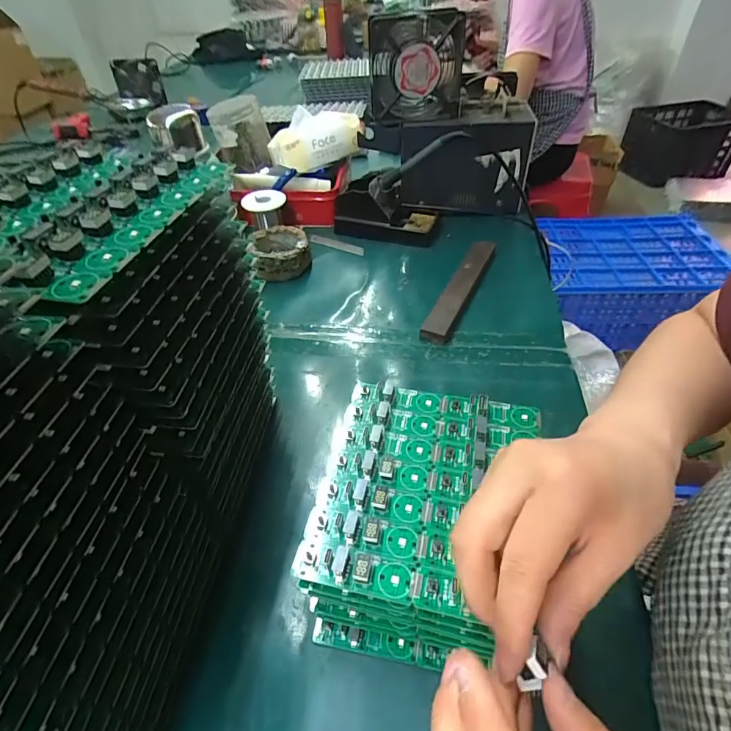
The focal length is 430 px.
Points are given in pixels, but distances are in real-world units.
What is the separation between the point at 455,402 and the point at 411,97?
470 millimetres

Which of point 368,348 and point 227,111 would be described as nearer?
point 368,348

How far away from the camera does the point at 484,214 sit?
2.170ft

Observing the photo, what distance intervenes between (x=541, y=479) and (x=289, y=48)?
200.9cm

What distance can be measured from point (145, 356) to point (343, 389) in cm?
24.9

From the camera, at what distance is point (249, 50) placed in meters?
1.53

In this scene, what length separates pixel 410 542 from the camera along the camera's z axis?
0.822 feet

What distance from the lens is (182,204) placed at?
235 millimetres

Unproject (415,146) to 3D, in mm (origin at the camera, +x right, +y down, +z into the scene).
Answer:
(72, -315, 622)

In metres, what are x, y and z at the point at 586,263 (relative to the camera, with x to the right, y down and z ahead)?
(0.580, -0.268, 1.137)

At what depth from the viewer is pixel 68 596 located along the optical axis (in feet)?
0.66

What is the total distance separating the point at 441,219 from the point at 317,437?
411 mm

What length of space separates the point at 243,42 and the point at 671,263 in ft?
5.12

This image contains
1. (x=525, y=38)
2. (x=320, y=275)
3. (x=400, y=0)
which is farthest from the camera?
(x=400, y=0)

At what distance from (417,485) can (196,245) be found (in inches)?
7.96

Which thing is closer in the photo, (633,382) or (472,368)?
(633,382)

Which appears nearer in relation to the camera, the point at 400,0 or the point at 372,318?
the point at 372,318

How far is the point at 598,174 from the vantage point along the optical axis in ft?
6.16

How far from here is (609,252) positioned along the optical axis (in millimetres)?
1185

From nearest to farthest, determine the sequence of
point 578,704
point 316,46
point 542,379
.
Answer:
point 578,704 < point 542,379 < point 316,46

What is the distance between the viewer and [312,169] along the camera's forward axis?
671mm

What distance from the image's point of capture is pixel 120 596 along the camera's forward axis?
0.22m

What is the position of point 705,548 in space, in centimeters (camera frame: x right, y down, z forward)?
(16.3, 8.8, 20.7)
